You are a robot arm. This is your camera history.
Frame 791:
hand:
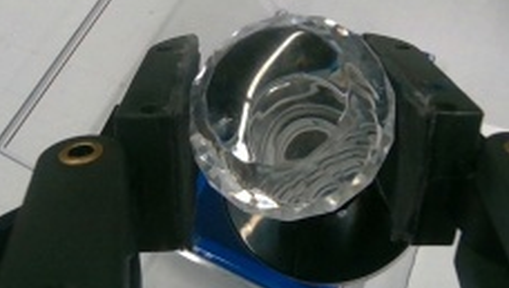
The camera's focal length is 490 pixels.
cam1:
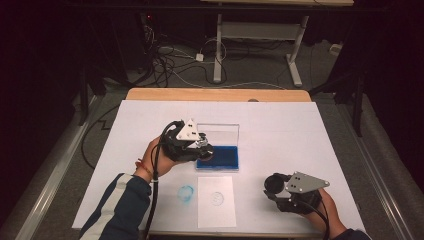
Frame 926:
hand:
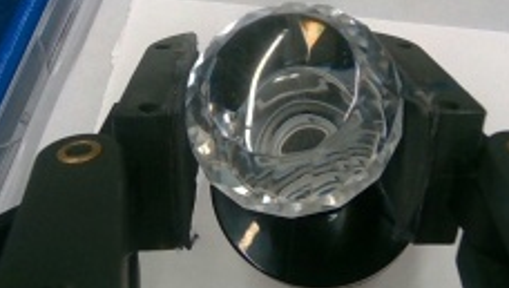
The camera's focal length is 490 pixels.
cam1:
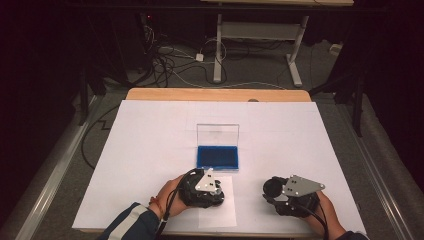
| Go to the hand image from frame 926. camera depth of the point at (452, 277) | 12.4 cm |
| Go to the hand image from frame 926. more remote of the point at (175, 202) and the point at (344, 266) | the point at (344, 266) |
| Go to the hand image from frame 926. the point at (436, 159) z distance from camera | 8.3 cm |
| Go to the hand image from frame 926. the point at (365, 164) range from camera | 9.3 cm |
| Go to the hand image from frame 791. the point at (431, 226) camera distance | 8.9 cm |
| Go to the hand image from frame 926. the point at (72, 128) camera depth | 14.8 cm |
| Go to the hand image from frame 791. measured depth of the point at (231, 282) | 22.7 cm |
